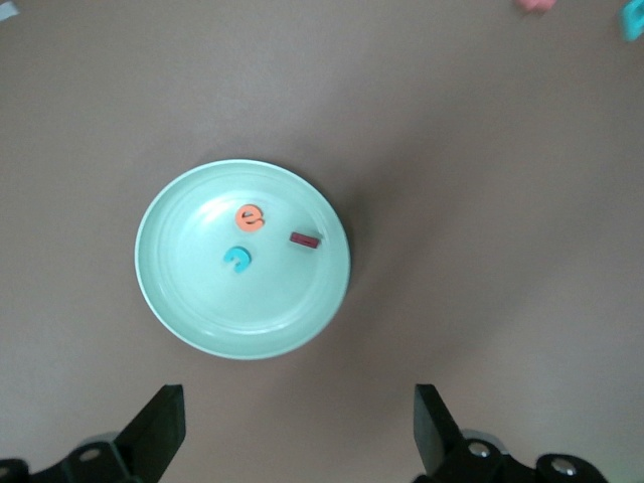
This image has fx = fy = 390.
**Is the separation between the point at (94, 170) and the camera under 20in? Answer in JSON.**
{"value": true}

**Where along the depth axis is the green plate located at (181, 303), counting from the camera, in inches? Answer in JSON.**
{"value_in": 15.1}

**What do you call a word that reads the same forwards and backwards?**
A palindrome

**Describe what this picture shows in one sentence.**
Seen from above, a pale turquoise plate holding an orange letter e, a small curved blue piece and a small dark red bar sits on a plain greyish surface, with two black gripper fingers at the bottom of the view.

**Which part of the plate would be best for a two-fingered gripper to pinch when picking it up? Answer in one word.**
Rim

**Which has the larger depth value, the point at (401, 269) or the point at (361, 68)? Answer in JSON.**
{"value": "point at (401, 269)"}

